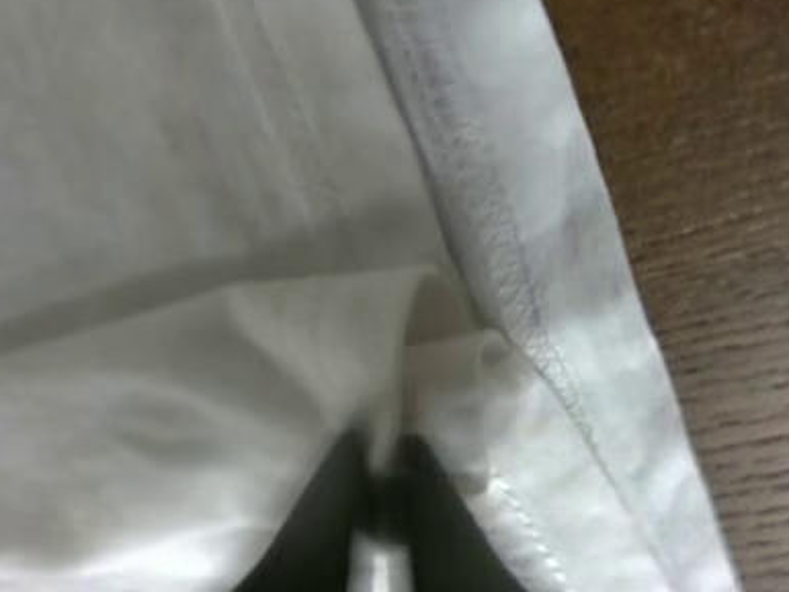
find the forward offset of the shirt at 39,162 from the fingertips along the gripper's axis around 3.6 centimeters
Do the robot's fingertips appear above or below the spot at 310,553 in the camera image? above
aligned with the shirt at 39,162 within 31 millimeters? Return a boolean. false
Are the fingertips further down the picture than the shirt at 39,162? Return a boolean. true
